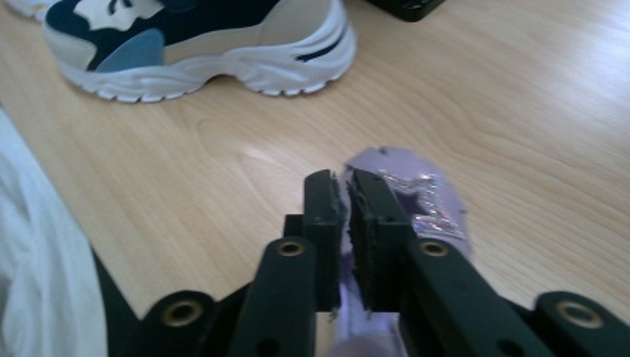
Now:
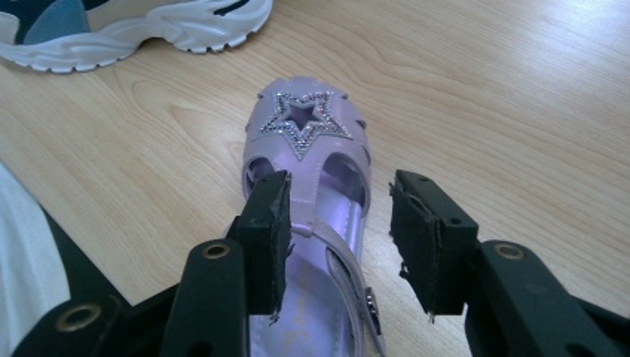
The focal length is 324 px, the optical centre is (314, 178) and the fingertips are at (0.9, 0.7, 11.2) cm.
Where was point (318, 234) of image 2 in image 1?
out of view
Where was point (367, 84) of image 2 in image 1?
[456, 153]
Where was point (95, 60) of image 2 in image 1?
[163, 92]
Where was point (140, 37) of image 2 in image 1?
[211, 73]
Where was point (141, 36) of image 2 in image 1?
[213, 72]
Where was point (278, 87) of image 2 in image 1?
[373, 160]
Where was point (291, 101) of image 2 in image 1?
[395, 185]
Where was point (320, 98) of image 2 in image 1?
[425, 184]
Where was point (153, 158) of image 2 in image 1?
[217, 212]
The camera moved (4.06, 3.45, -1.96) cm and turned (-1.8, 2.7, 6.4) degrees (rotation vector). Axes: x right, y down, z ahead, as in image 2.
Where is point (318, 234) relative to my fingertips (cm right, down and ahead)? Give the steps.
Match in image 1: out of view, so can't triangulate
Depth: about 9.9 cm
Right of the camera = (x - centre x) * depth / focal length = (318 - 314) * 9.9 / 324 = 0.1 cm
Down from the camera = (y - centre y) * depth / focal length = (234 - 178) * 9.9 / 324 = 1.7 cm
Offset = (right, down, depth) - fingertips = (0.1, 1.7, 9.9) - (0.9, 0.7, 11.2) = (-0.8, 1.0, -1.3) cm
Between the fingers? yes
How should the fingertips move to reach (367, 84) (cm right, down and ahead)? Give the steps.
Match in image 1: (456, 153)
Lens distortion: small
Without the rotation = (456, 153) rotated by (1.8, -2.7, -6.4) degrees = (435, 129)
Parallax in x = 435 - 367 = 68 px
Pixels from centre = 435 - 314 = 121 px
Depth = (focal length * move right - pixels from centre * move ahead) / parallax = (324 * 4.06 - 121 * (-1.96)) / 68 = (1315.44 - (-237.16)) / 68 = 1552.6 / 68 = 22.8 cm
Right of the camera = (x - centre x) * depth / focal length = (367 - 314) * 22.8 / 324 = 3.7 cm
Down from the camera = (y - centre y) * depth / focal length = (84 - 178) * 22.8 / 324 = -6.6 cm
Offset = (right, down, depth) - fingertips = (3.7, -6.6, 22.8) - (0.9, 0.7, 11.2) = (2.8, -7.3, 11.6) cm
Between the fingers? no
